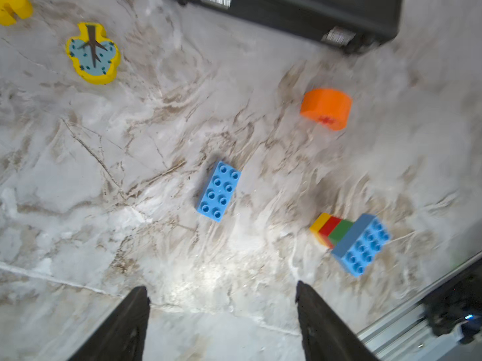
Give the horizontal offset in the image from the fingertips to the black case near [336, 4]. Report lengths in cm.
12.7 cm right
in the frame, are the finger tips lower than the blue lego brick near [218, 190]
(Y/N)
Y
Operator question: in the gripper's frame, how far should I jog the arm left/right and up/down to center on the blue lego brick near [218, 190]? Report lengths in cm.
0.5 cm left and 5.4 cm down
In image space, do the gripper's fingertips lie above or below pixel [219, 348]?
above
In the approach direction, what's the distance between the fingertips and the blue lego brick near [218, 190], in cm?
16.7 cm
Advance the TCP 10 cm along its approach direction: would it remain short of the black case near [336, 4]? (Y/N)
Y
